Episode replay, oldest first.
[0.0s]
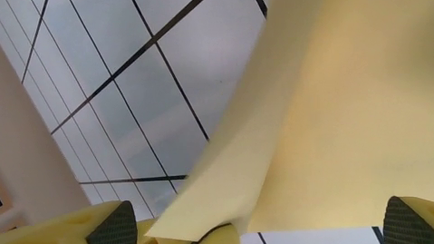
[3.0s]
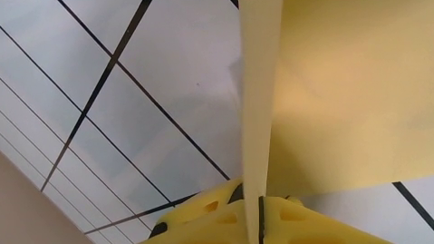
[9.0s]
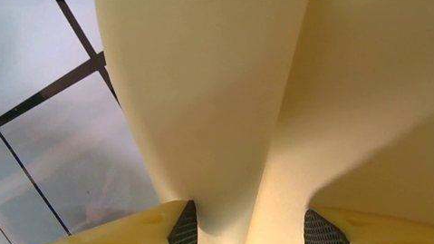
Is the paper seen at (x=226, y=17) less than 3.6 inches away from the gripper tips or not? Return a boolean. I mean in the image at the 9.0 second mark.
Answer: True
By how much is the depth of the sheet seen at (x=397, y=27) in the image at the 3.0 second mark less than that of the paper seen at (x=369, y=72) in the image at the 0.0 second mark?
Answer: 1.0 inches
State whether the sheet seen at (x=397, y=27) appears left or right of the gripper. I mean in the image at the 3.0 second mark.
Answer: Right
